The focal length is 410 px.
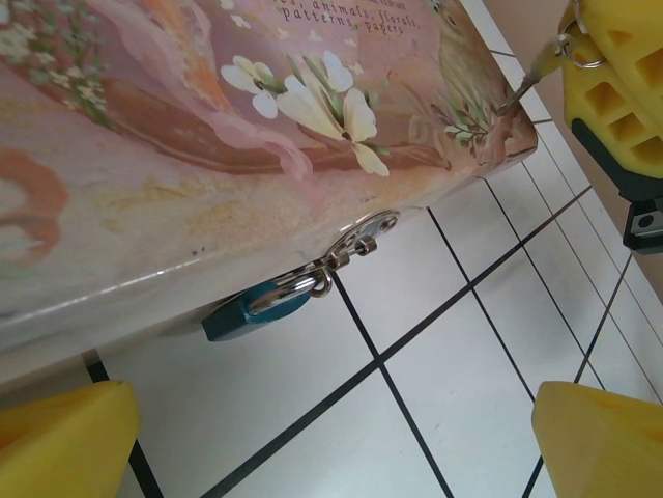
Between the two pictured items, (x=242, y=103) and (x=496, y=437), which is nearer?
(x=242, y=103)

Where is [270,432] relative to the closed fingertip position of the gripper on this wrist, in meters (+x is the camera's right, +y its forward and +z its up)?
(-0.021, 0.043, -0.026)

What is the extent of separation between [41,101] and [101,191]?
0.01m

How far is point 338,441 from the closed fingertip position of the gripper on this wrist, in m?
0.07

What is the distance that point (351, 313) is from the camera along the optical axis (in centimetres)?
18.1

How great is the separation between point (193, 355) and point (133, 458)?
3.2cm

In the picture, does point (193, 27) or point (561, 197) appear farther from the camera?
point (561, 197)

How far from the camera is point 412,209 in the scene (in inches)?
4.01

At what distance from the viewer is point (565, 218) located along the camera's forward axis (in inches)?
16.16

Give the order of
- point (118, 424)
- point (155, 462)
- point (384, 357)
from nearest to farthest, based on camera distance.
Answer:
point (118, 424) → point (155, 462) → point (384, 357)

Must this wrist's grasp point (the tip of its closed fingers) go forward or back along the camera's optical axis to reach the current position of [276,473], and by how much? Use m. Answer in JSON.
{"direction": "forward", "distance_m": 0.039}

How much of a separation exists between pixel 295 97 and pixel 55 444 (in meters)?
0.07

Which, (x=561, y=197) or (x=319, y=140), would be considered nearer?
(x=319, y=140)

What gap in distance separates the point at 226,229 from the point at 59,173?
2.1 cm

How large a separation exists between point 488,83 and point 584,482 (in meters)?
0.13

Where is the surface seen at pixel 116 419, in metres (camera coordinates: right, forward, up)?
(-0.046, 0.088, -0.036)

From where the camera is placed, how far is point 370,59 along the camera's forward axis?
10.4 centimetres

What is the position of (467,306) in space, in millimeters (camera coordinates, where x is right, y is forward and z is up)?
(81, 240, -32)

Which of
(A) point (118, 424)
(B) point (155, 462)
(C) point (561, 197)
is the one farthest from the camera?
(C) point (561, 197)

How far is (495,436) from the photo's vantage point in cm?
20.9

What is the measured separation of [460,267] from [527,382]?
0.265 ft

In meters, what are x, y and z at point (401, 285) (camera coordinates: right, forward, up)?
(0.037, 0.209, -0.018)

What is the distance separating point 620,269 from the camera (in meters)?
0.46

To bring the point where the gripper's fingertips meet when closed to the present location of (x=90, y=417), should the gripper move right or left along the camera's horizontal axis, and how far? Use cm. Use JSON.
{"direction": "left", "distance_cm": 4.8}

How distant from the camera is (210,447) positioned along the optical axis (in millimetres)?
123

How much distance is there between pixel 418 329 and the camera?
204 mm

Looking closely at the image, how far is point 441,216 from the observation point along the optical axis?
10.31 inches
